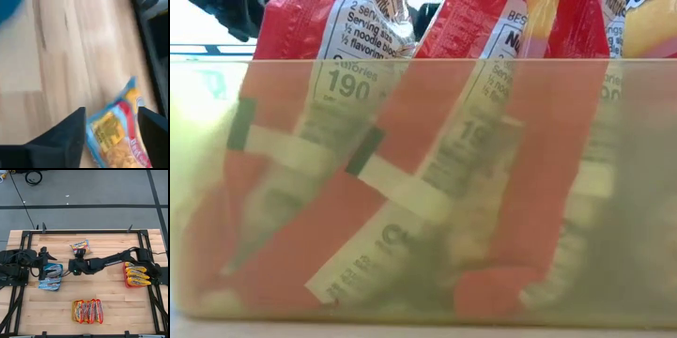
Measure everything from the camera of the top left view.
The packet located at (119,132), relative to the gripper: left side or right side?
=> Hmm, right.
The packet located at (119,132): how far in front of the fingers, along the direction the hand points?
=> 2 inches or so.
